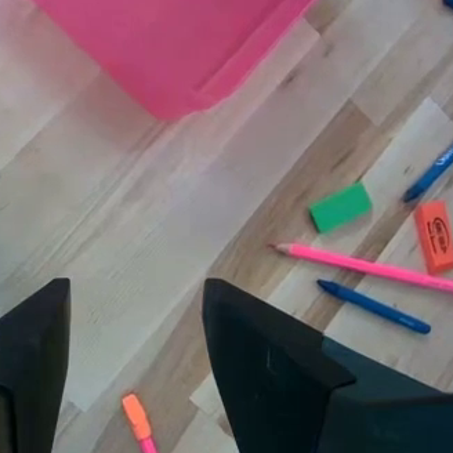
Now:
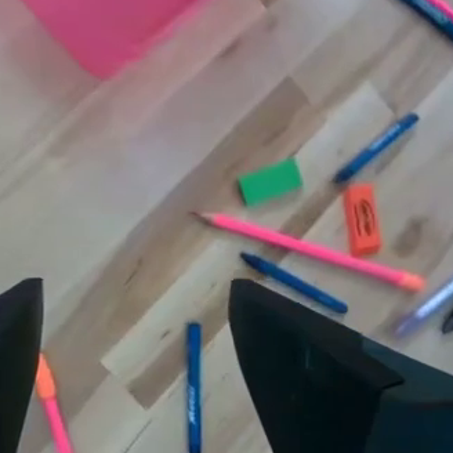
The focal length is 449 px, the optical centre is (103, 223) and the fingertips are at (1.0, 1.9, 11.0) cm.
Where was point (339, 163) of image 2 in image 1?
[407, 182]
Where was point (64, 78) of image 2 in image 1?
[134, 123]
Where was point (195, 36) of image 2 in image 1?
[255, 71]
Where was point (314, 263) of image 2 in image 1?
[390, 284]
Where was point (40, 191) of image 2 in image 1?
[120, 237]
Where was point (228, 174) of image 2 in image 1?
[298, 203]
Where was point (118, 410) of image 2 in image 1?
[210, 445]
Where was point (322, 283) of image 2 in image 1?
[401, 305]
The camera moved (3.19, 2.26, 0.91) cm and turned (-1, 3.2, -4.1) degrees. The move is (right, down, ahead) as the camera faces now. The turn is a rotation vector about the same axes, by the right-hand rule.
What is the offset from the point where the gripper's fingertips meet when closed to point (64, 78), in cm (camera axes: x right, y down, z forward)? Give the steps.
In image 1: (134, 123)
Lens distortion: small
Without the rotation = (134, 123) rotated by (1, -3.2, 4.1) degrees = (116, 117)
Disparity in x = 116 − 64 = 52 px
Pixels from centre = 116 − 103 = 13 px
Depth = (focal length × move right − pixels from centre × move ahead) / disparity = (449 × 3.19 − 13 × 0.91) / 52 = (1432.31 − 11.83) / 52 = 1420.48 / 52 = 27.3 cm
Right of the camera = (x − centre x) × depth / focal length = (64 − 103) × 27.3 / 449 = -2.4 cm
Down from the camera = (y − centre y) × depth / focal length = (78 − 223) × 27.3 / 449 = -8.8 cm
From the fingertips = (right, down, depth) − fingertips = (-2.4, -8.8, 27.3) − (1.0, 1.9, 11.0) = (-3.4, -10.7, 16.3) cm
Between the fingers? no
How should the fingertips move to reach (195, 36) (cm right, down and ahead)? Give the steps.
In image 1: (255, 71)
Lens distortion: small
Without the rotation = (255, 71) rotated by (1, -3.2, 4.1) degrees = (239, 75)
Disparity in x = 239 − 195 = 44 px
Pixels from centre = 239 − 103 = 136 px
Depth = (focal length × move right − pixels from centre × move ahead) / disparity = (449 × 3.19 − 136 × 0.91) / 44 = (1432.31 − 123.76) / 44 = 1308.55 / 44 = 29.7 cm
Right of the camera = (x − centre x) × depth / focal length = (195 − 103) × 29.7 / 449 = 6.1 cm
Down from the camera = (y − centre y) × depth / focal length = (36 − 223) × 29.7 / 449 = -12.4 cm
From the fingertips = (right, down, depth) − fingertips = (6.1, -12.4, 29.7) − (1.0, 1.9, 11.0) = (5.1, -14.3, 18.7) cm
Between the fingers? no
